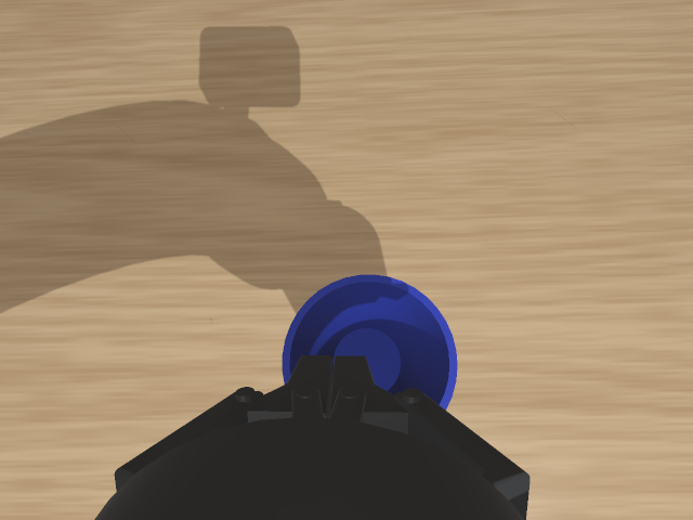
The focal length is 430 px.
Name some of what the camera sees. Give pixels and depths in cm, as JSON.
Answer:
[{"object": "cup", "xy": [379, 334], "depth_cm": 26.5}]

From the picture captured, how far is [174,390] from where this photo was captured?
0.27 metres

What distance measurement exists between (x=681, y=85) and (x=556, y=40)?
0.299ft

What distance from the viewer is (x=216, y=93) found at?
31.5cm

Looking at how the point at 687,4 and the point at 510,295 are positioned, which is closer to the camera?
the point at 510,295

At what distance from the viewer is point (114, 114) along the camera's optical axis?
1.030 ft

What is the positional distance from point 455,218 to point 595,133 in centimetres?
11.5

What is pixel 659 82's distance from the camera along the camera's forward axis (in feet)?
0.99

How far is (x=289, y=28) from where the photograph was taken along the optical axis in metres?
0.33

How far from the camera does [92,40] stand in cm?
33.0

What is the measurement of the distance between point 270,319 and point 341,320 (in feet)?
0.22

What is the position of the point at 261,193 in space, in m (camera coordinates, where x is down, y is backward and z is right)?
(-0.045, -0.295, -0.058)

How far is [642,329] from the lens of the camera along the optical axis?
0.866 ft

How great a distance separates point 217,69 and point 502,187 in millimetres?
223

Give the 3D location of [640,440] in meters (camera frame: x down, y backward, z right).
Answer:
(0.104, -0.249, 0.170)

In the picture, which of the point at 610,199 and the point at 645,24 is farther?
the point at 645,24

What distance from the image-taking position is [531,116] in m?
0.30

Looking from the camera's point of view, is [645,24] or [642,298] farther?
[645,24]
